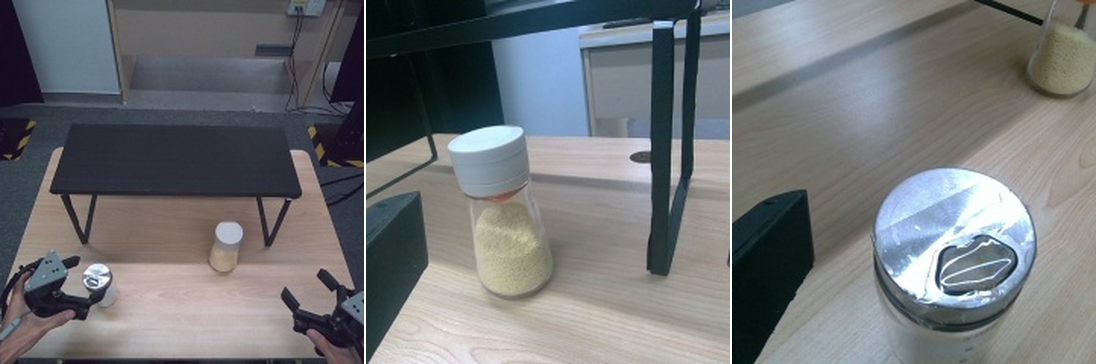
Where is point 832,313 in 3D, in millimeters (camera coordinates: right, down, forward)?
(-58, 94, 237)

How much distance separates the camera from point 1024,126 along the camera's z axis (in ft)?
1.224

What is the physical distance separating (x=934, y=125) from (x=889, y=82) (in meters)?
0.103

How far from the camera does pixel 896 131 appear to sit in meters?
0.368

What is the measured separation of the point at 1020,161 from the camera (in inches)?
13.26

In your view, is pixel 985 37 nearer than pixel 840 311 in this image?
No

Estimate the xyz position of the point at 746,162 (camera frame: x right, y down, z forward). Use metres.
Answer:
(-0.168, -0.019, 0.336)

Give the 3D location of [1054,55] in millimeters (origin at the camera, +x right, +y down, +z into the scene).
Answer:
(166, -150, 383)

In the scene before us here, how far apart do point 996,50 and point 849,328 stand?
1.412 feet

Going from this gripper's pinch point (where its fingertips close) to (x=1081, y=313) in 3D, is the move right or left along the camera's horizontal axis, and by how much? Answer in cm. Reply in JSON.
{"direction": "right", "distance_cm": 10.9}

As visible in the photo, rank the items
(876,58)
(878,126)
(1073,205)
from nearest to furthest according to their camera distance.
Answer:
(1073,205), (878,126), (876,58)

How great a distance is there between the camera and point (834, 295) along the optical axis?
246 mm

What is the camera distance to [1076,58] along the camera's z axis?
377 mm

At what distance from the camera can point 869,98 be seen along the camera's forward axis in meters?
0.409

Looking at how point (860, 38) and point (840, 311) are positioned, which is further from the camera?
point (860, 38)

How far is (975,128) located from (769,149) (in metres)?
0.223

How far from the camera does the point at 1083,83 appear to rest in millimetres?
403

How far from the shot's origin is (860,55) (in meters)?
0.479

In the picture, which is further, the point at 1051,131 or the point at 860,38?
the point at 860,38

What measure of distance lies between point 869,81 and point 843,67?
5.1 cm

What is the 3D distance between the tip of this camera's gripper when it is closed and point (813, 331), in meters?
0.172

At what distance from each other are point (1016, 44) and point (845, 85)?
0.272 meters

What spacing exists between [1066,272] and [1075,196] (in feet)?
0.273

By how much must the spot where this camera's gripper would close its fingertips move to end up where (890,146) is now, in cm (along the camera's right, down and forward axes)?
(-3.8, -4.6, 23.9)

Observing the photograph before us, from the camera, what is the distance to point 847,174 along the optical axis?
0.325 m

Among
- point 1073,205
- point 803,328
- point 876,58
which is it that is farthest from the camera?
point 876,58

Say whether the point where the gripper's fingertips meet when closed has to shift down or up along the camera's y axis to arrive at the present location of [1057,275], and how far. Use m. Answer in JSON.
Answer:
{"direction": "down", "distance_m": 0.066}
